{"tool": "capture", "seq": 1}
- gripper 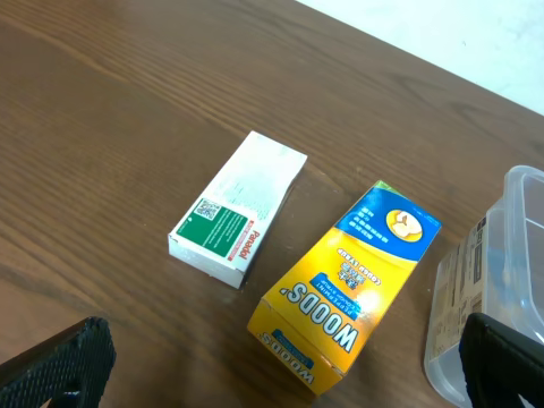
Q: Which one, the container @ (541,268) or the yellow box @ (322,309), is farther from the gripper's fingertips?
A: the container
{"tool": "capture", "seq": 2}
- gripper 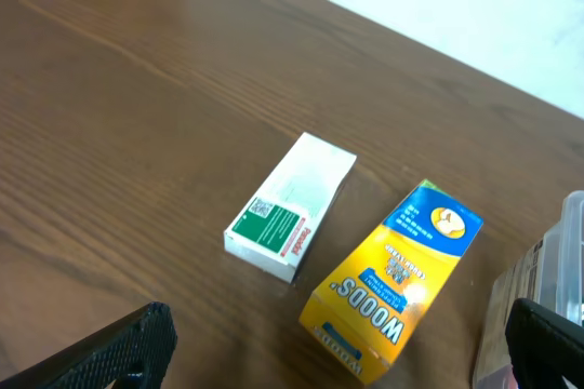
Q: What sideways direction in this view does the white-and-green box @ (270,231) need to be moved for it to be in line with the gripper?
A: right
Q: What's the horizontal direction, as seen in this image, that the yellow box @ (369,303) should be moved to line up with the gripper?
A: left
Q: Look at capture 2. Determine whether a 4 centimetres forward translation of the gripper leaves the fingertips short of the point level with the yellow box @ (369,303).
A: yes
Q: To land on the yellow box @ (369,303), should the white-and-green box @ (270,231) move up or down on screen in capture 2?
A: down
